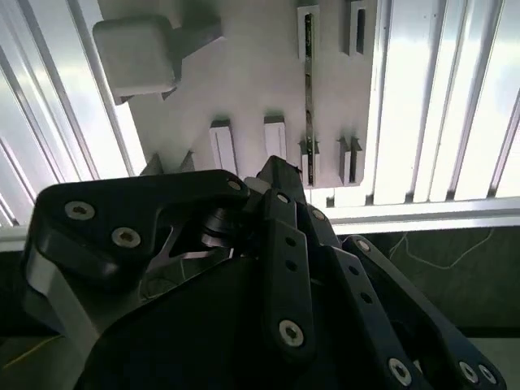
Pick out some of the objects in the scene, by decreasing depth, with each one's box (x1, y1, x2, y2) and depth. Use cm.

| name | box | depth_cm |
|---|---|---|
| thin metal strip | [0, 47, 63, 182] | 29.2 |
| thin metal strip | [488, 89, 520, 196] | 28.1 |
| thin metal strip | [16, 0, 100, 180] | 27.4 |
| thin metal strip | [455, 2, 520, 200] | 26.9 |
| thin metal strip | [414, 0, 467, 202] | 25.9 |
| thin metal strip | [19, 0, 128, 179] | 25.7 |
| thin metal strip | [430, 0, 497, 202] | 25.4 |
| thin metal strip | [67, 0, 146, 176] | 25.1 |
| thin metal strip | [374, 0, 437, 204] | 24.4 |
| thin metal strip | [360, 0, 392, 198] | 24.4 |
| thin metal strip | [448, 0, 505, 198] | 24.2 |
| thin metal strip | [406, 0, 448, 199] | 24.1 |
| gray plastic block | [93, 15, 176, 98] | 12.8 |

